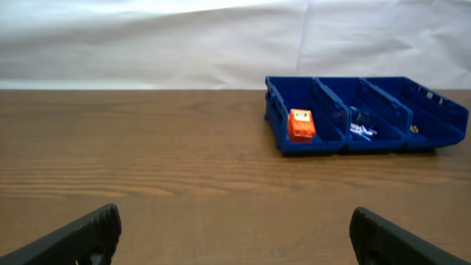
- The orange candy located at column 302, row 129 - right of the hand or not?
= yes
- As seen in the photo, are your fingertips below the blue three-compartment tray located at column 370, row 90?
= yes
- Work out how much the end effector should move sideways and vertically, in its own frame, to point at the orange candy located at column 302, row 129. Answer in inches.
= right 3.8; down 3.5
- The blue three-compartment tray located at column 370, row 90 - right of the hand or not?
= yes
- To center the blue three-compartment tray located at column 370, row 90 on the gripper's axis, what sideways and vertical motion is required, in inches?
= right 9.3; down 2.1
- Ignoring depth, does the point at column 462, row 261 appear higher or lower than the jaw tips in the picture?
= lower
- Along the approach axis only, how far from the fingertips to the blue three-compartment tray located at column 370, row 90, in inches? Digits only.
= 14.8
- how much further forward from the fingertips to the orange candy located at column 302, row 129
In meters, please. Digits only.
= 0.279
